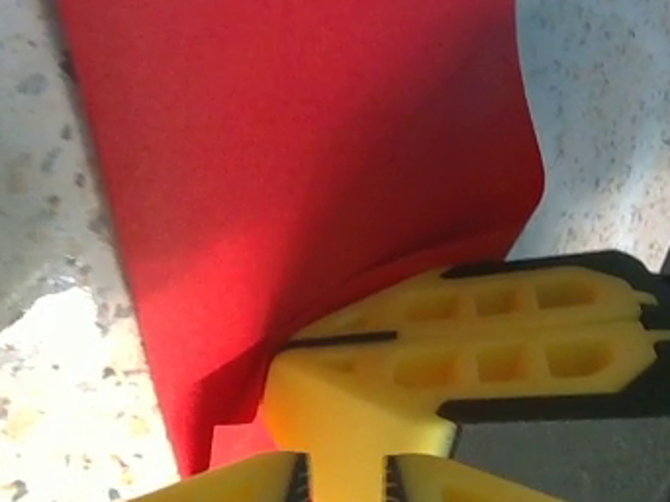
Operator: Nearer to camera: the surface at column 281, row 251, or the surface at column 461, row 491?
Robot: the surface at column 461, row 491
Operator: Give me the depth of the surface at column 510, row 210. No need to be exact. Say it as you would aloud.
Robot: seven inches
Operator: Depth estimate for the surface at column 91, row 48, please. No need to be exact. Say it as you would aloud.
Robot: four inches
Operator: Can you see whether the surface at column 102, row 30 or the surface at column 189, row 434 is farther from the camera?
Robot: the surface at column 189, row 434
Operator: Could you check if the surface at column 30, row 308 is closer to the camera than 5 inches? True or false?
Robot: true
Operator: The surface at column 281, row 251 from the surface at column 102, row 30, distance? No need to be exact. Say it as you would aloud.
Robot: two inches
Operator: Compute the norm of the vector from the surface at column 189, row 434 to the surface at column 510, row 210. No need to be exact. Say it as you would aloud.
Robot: three inches
